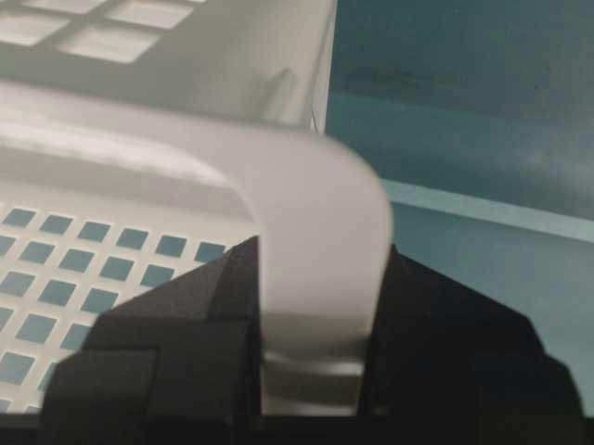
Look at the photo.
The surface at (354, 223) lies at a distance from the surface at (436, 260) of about 10 in.
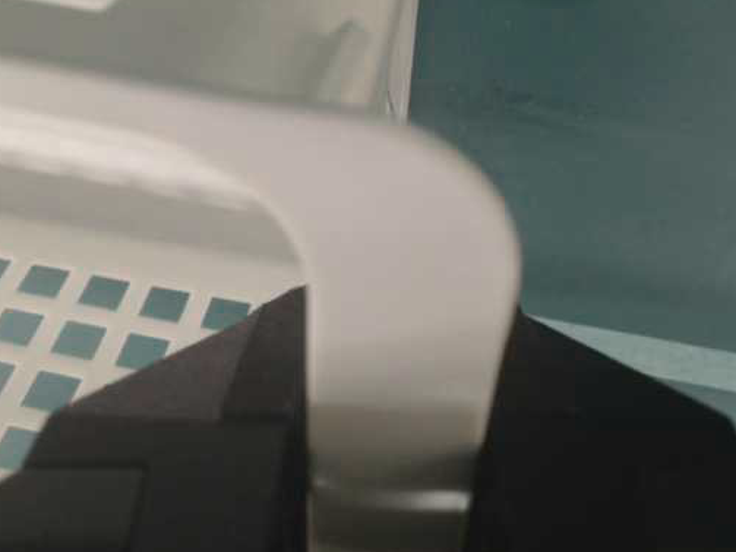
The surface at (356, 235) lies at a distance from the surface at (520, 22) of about 5 in.
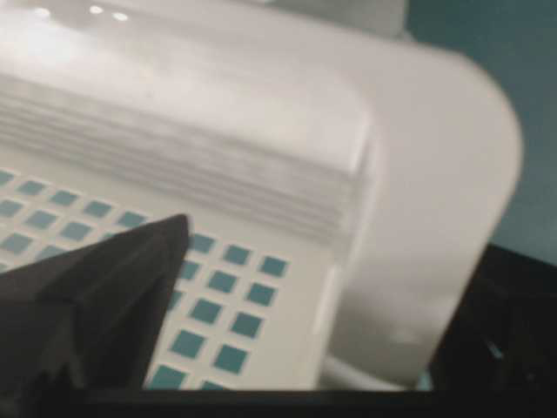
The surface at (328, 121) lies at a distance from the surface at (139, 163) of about 3 in.
